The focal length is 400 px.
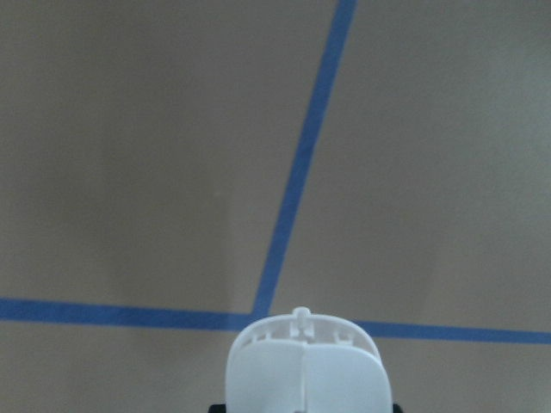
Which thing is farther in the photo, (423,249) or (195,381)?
(423,249)

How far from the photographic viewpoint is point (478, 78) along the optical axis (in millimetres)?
239

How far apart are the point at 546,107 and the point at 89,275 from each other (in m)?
0.29

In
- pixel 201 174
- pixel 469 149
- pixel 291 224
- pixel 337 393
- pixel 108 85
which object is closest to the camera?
pixel 337 393

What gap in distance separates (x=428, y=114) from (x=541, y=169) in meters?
0.11

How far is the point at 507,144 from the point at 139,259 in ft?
0.78

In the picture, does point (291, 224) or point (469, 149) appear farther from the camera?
point (469, 149)

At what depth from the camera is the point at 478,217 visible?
0.876 feet

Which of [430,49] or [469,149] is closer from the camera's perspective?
[430,49]

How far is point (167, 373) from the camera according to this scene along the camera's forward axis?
215 millimetres

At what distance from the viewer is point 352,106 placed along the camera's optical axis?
214 millimetres

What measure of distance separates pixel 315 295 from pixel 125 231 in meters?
0.11

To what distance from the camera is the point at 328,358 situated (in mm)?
139

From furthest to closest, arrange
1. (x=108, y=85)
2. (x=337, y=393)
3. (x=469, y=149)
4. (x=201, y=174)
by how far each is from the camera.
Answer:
1. (x=469, y=149)
2. (x=201, y=174)
3. (x=108, y=85)
4. (x=337, y=393)

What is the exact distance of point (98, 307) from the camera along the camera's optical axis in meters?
0.19

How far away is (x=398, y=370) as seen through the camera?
276 mm

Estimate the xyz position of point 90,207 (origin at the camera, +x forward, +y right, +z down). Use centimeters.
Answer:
(18.2, -8.4, 0.0)

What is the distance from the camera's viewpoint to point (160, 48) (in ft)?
0.57

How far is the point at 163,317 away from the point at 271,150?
0.10 meters

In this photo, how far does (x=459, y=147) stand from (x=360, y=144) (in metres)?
0.07

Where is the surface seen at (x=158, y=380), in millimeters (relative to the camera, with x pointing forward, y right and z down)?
(214, -62, 93)

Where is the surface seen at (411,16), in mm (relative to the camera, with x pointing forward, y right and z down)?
(213, 73, -102)

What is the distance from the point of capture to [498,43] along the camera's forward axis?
0.780 feet
